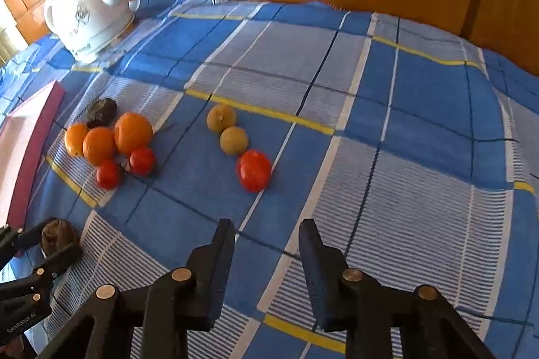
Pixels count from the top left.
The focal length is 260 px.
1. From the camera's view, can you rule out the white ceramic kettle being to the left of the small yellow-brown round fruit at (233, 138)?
no
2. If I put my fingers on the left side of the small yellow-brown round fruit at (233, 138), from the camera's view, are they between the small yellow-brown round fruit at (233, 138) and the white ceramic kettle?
yes
